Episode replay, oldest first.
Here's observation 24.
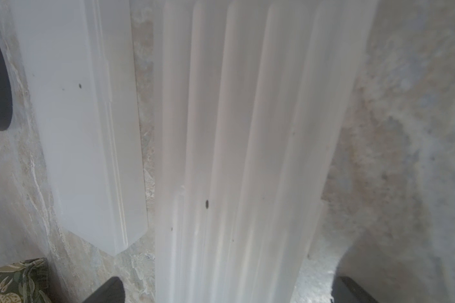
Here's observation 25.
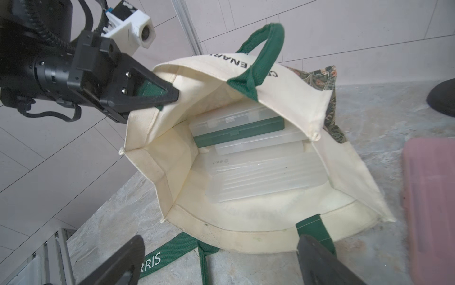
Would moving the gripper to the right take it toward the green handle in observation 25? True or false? true
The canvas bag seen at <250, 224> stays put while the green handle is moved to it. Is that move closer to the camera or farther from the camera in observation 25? farther
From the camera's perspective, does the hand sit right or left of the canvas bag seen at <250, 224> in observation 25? left
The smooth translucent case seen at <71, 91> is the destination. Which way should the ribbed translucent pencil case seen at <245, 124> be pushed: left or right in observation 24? left
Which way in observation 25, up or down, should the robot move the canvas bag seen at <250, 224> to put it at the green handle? up
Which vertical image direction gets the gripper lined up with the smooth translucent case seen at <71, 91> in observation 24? up
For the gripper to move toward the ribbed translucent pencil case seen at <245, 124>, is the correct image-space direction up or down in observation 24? up
